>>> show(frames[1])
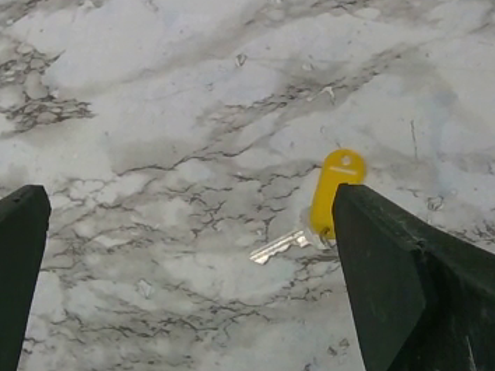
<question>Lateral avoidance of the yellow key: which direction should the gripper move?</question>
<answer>left</answer>
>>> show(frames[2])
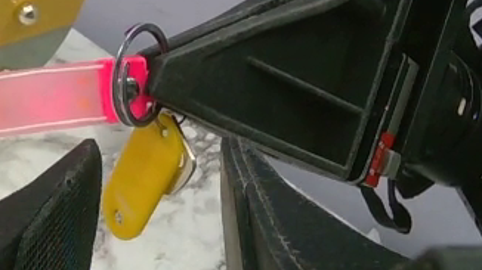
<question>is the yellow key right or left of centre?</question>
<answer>left</answer>
